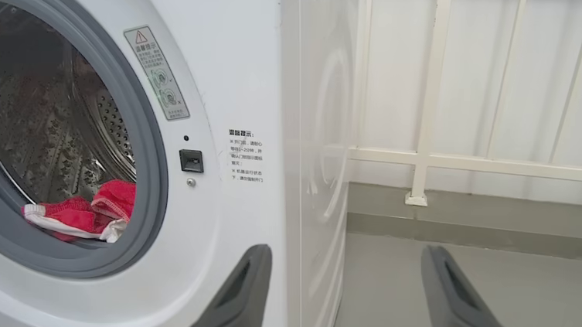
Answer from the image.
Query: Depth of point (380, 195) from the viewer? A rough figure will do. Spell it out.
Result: One hundred thirty-three centimetres.
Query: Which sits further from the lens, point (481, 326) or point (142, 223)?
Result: Point (142, 223).
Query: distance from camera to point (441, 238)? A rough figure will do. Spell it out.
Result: One hundred fourteen centimetres.
